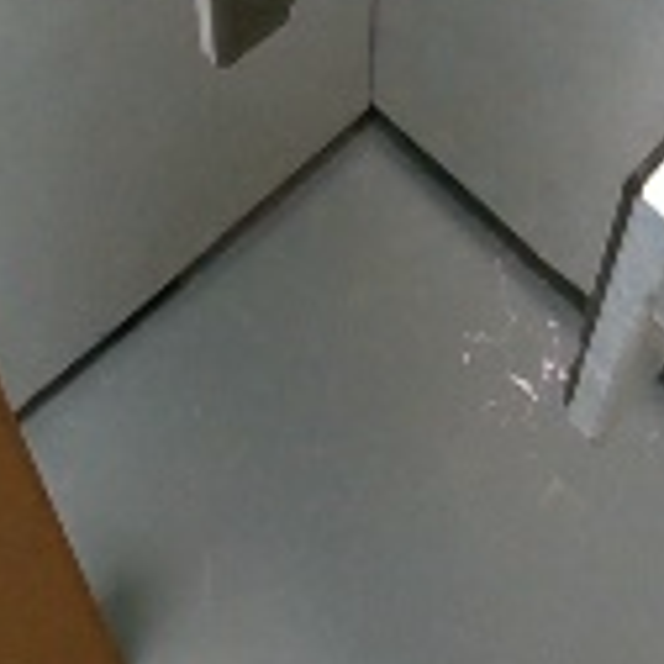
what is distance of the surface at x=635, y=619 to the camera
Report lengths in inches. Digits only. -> 11.5
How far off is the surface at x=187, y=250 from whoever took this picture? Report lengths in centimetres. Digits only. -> 36.7
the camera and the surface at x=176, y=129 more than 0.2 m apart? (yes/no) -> yes
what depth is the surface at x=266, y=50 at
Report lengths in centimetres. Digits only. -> 38.0
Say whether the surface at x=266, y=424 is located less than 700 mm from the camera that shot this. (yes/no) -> yes
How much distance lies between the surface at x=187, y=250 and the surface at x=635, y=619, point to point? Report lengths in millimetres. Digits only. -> 215
